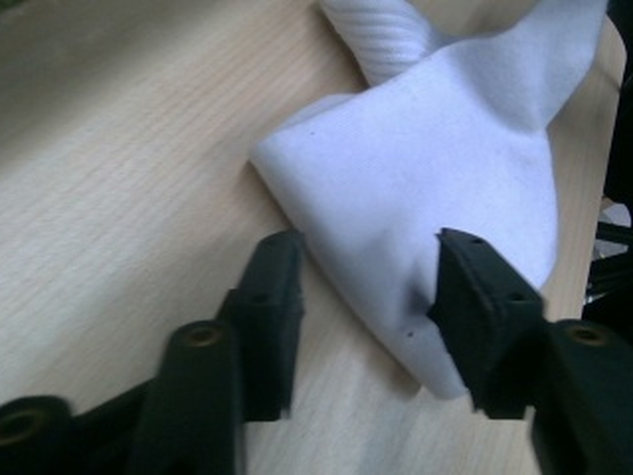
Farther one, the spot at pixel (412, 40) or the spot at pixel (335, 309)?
The spot at pixel (412, 40), it's more distant.
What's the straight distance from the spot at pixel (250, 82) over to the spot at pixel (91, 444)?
About 100 millimeters, straight-line.
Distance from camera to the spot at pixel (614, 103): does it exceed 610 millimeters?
Nope.
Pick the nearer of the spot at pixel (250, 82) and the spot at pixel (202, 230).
Pretty sure it's the spot at pixel (202, 230).
